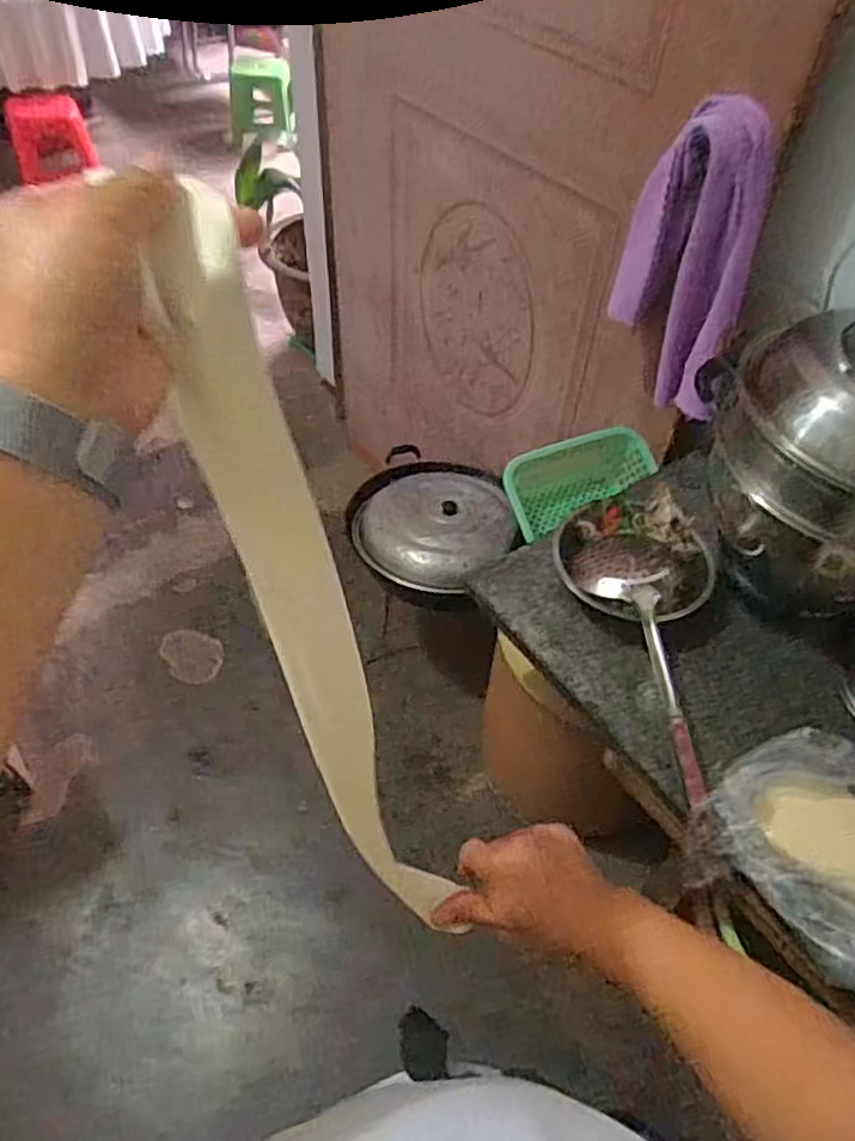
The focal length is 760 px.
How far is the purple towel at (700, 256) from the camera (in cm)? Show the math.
Endpoints: (742, 95), (655, 405)
True size: about 42.0 cm
Apparent size = sqrt((742 - 655)^2 + (405 - 95)^2) = 322 px
Depth = focal length * true size / apparent size = 760 * 42.0 / 322 = 99.1 cm
